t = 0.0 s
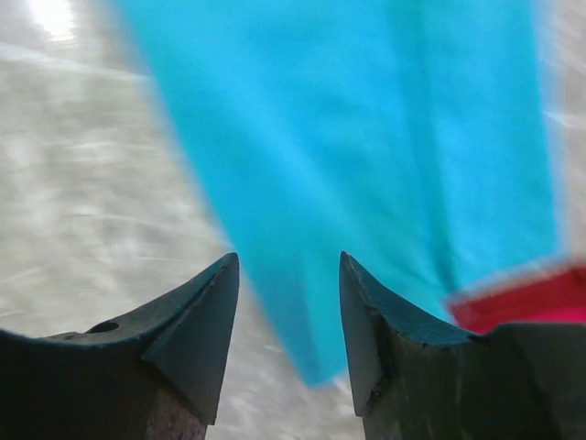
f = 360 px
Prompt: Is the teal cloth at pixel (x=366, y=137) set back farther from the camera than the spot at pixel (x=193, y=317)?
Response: Yes

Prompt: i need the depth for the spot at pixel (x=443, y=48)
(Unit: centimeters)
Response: ~20.3 cm

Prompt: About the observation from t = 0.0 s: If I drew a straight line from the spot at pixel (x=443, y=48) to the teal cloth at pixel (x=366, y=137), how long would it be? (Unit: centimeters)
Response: ~6.5 cm

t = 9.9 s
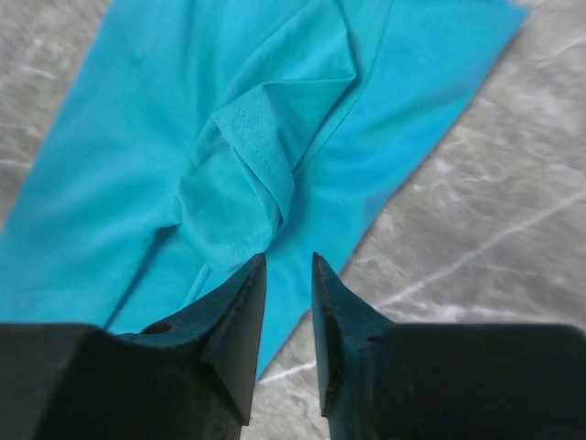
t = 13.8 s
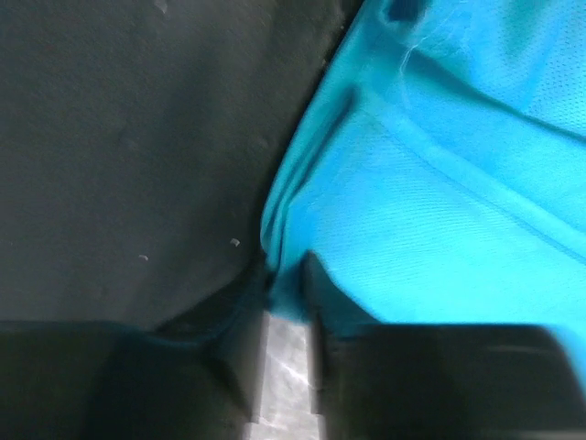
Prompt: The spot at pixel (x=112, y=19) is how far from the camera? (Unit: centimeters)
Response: ~10.5 cm

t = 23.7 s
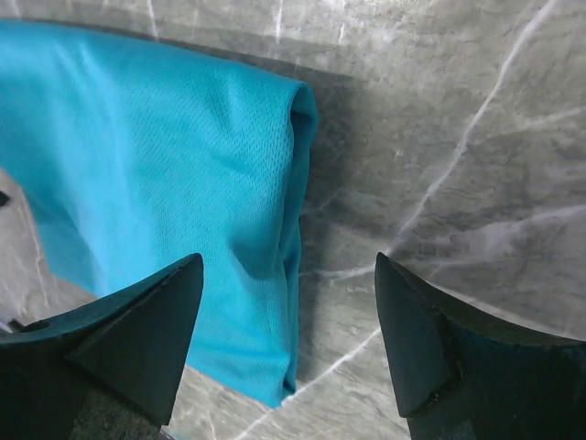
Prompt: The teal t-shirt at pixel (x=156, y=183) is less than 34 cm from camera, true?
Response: Yes

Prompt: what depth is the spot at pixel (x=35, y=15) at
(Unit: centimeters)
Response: ~19.2 cm

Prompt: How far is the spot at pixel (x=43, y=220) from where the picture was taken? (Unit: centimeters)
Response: ~26.2 cm

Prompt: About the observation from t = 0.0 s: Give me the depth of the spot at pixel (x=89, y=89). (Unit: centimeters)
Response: ~17.6 cm

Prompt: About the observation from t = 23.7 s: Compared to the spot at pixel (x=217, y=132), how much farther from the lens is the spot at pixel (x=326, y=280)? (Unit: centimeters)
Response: ~4.7 cm

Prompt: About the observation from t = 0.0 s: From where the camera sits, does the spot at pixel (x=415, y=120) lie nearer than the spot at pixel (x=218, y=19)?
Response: No

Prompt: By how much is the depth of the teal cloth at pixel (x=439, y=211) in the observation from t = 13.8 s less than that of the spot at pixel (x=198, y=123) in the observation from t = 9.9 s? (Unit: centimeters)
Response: 8.6 cm

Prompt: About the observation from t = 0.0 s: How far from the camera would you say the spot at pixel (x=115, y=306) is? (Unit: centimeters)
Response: ~21.5 cm

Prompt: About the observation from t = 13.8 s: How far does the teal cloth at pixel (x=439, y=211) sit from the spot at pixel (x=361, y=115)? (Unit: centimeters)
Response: ~5.0 cm

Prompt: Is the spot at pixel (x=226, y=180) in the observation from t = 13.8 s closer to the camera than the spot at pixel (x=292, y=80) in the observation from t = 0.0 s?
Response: Yes

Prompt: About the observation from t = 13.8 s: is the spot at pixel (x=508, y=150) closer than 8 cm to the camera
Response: No

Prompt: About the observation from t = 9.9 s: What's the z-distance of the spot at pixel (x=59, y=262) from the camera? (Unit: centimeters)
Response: ~28.0 cm

